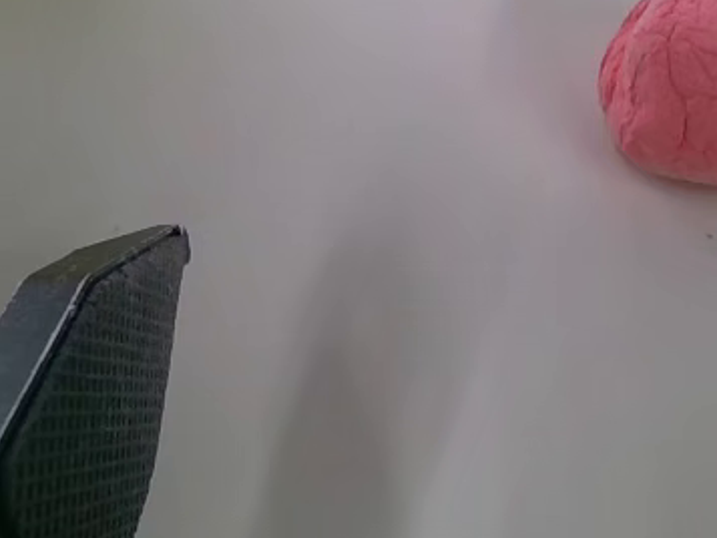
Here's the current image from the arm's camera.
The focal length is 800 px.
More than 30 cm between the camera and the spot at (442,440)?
no
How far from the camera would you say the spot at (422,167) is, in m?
0.18 m
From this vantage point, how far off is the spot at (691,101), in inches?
6 in
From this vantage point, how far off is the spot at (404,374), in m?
0.14 m
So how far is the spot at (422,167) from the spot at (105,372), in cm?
11 cm
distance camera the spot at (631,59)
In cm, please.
17 cm
